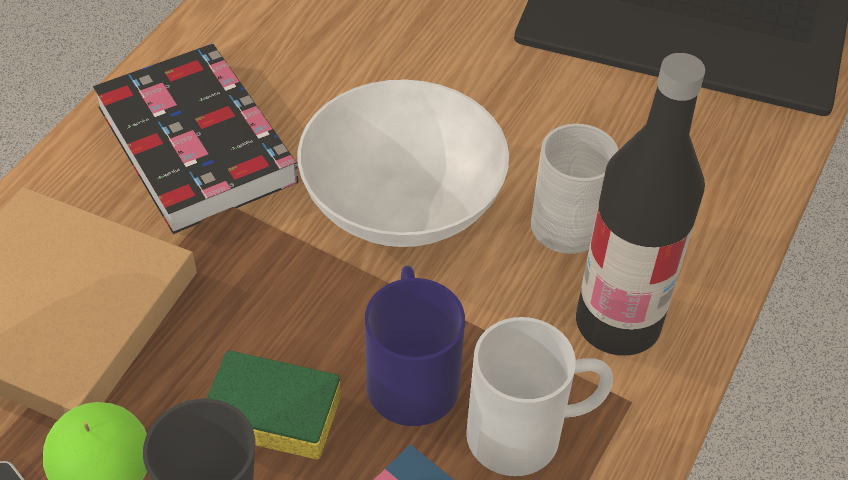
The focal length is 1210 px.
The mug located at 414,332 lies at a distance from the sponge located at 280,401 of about 12.9 centimeters.
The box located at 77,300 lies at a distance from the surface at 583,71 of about 56.7 centimeters.
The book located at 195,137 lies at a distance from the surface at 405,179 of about 20.4 centimeters.
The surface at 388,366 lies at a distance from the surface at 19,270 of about 34.8 centimeters.
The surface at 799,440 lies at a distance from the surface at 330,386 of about 120.9 centimeters.
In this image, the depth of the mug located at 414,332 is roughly 102.1 centimeters.
